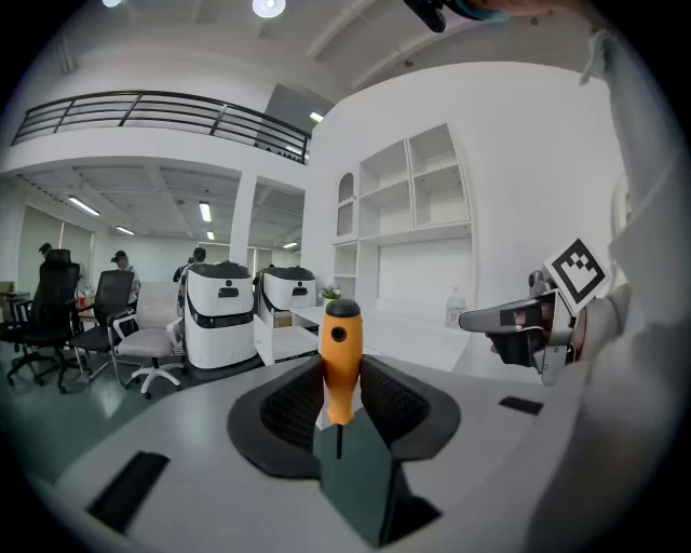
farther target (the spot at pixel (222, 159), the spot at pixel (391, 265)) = The spot at pixel (222, 159).
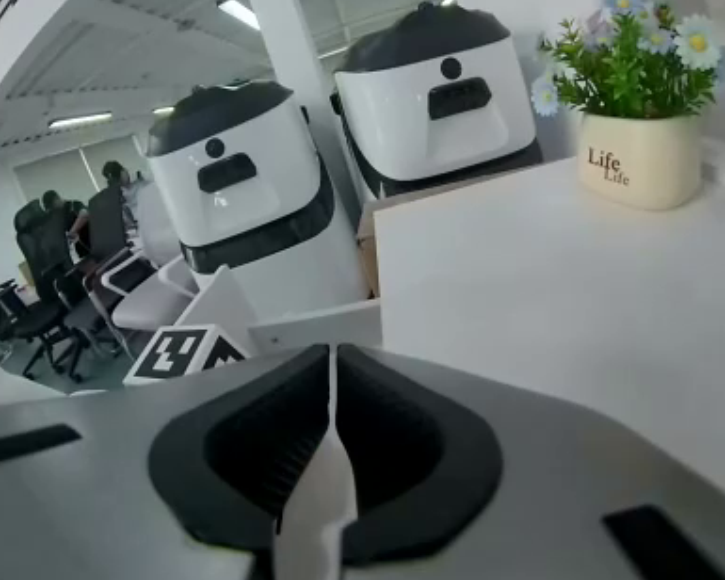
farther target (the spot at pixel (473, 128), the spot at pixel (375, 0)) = The spot at pixel (375, 0).
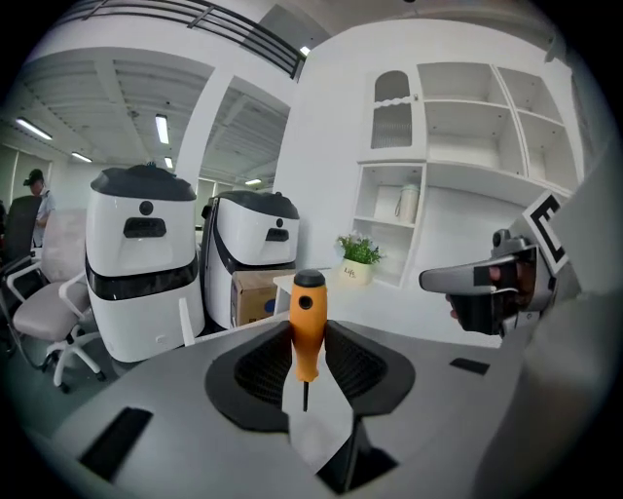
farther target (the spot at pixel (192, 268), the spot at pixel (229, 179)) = The spot at pixel (229, 179).
